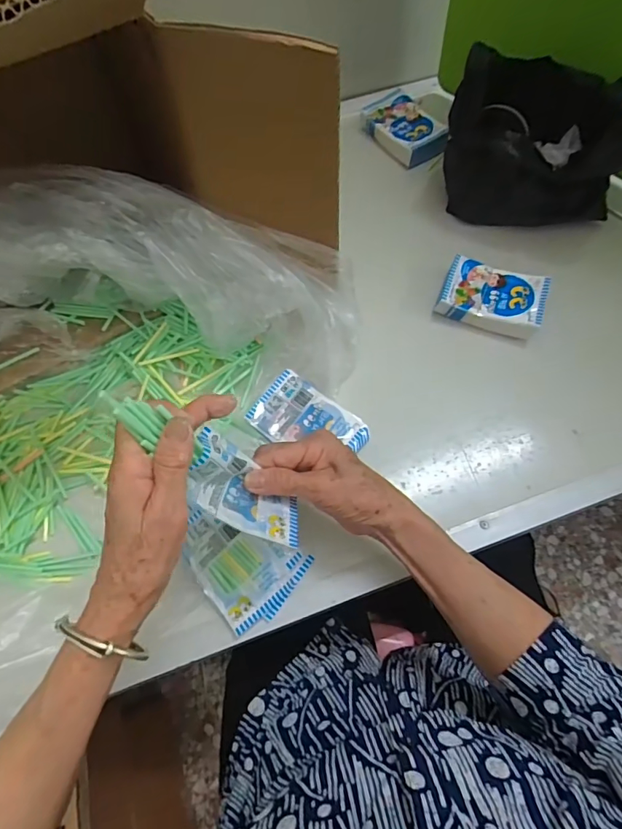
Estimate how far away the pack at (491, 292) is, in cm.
51.2
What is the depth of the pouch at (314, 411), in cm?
46.6
